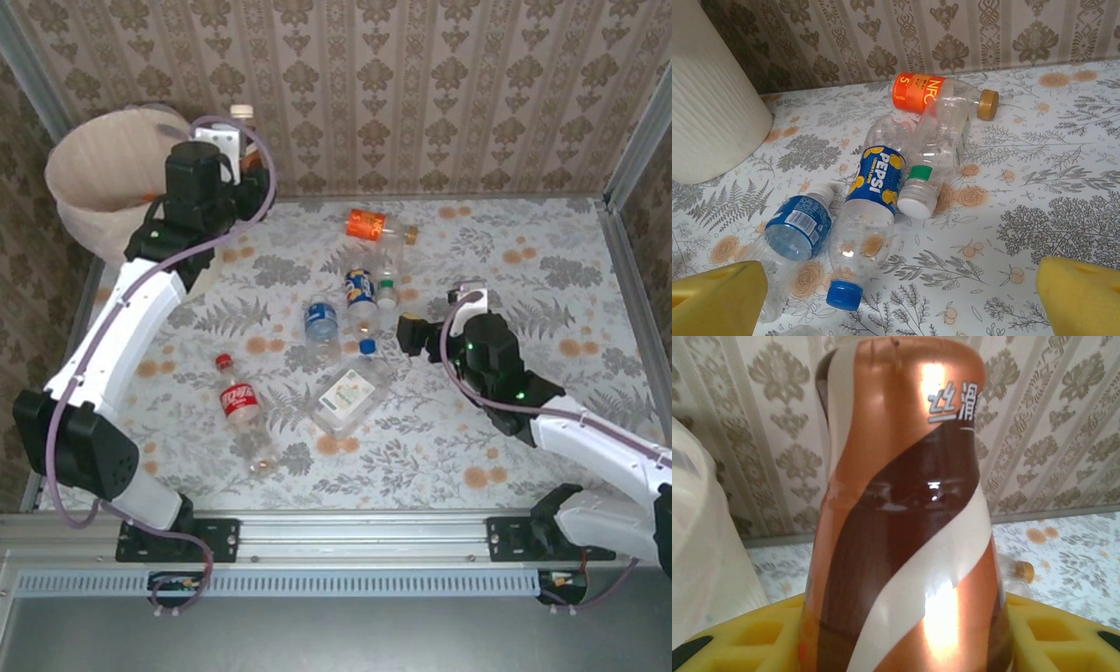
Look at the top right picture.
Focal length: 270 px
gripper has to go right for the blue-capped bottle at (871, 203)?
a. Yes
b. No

b. No

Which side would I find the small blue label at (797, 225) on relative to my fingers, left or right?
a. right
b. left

b. left

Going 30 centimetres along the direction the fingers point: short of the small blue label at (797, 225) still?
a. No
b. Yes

a. No

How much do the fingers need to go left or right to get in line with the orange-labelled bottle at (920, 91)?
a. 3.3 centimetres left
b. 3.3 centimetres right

b. 3.3 centimetres right

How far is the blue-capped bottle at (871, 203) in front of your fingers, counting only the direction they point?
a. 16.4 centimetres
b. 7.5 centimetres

a. 16.4 centimetres

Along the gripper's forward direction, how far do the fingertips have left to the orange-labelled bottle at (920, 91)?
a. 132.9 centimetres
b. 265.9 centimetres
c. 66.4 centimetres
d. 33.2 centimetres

d. 33.2 centimetres

